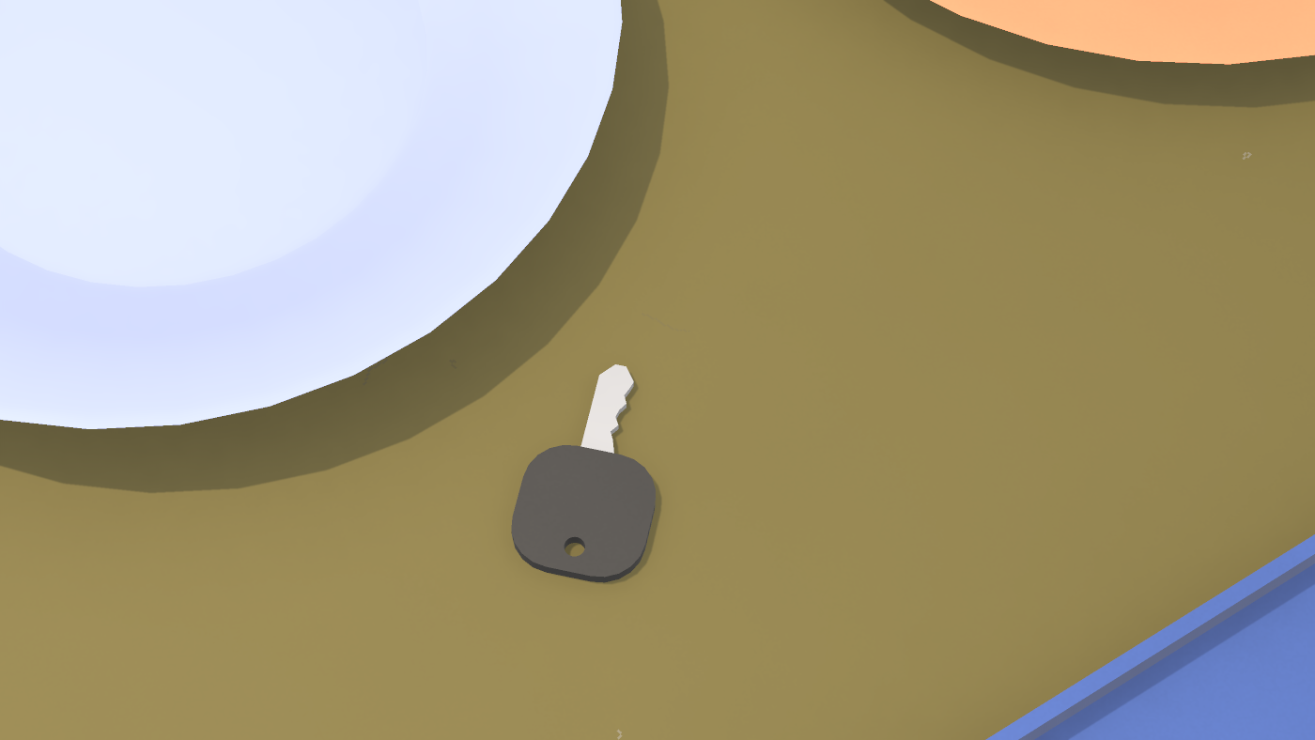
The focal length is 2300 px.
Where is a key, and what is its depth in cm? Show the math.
Position in the image: (587, 498)
Edge pixels: (535, 457), (654, 485)
Size in pixels = √((654 - 535)² + (485 - 457)²) = 122 px
Physical size ≈ 2.4 cm
Depth = focal length × physical size / size in pixels = 2300 × 2.4 / 122 = 45.2 cm
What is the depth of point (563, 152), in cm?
45.2
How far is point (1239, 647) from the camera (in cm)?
42.7
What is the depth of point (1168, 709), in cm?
42.1
